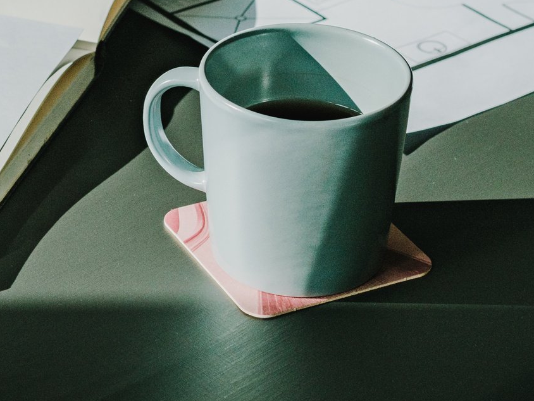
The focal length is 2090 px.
the surface at [364, 185] depth estimate ... 80.9 cm
the pink coaster depth estimate ... 83.0 cm
the white ceramic mug depth estimate ... 80.4 cm
the surface at [513, 204] depth estimate ... 88.2 cm
the surface at [351, 55] depth estimate ... 86.5 cm
the surface at [10, 186] depth estimate ... 89.7 cm
distance between the white ceramic mug at [286, 163] and the pink coaster at [278, 303] ... 6.3 cm
